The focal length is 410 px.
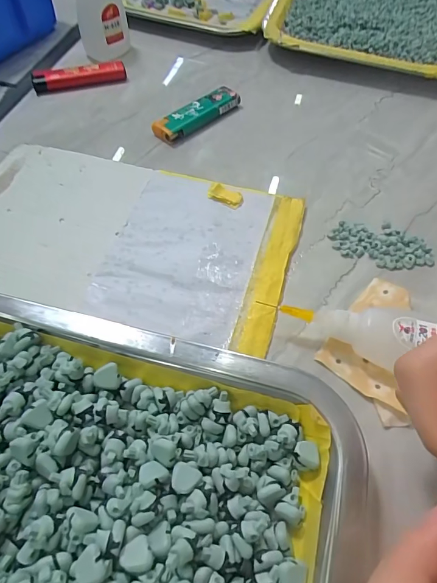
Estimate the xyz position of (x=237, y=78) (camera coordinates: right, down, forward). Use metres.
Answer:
(0.017, -0.197, 0.375)

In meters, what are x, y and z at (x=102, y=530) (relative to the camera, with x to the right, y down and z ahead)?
(-0.044, 0.091, 0.155)

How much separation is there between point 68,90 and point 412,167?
298mm

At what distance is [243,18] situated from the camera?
45.3 cm

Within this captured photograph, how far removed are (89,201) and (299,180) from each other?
149mm

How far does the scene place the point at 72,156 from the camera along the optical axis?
0.999 feet

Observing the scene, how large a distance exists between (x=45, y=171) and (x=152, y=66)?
0.546 ft

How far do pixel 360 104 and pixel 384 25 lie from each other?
0.13 meters

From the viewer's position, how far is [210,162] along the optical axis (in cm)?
31.0

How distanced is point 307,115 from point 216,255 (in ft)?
0.56

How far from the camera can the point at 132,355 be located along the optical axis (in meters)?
0.20

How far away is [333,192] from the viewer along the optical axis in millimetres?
289

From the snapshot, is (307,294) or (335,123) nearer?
(307,294)

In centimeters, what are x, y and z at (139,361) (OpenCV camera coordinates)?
(-3.9, 3.4, 20.0)

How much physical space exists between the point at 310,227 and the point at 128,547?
0.682ft

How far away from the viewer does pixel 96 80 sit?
36.3 centimetres

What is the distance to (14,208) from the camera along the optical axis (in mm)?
274

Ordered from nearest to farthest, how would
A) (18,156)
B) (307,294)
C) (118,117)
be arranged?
(307,294) < (18,156) < (118,117)

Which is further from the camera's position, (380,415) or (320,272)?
(320,272)

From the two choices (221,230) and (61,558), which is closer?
(61,558)

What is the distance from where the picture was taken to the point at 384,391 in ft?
0.68

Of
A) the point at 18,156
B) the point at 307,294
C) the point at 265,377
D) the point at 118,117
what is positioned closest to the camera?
the point at 265,377

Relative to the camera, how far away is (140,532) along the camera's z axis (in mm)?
157
